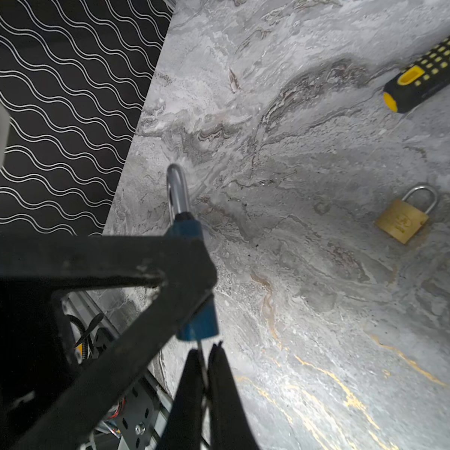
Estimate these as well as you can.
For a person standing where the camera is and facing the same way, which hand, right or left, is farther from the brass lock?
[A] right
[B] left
B

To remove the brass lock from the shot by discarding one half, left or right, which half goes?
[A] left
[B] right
B

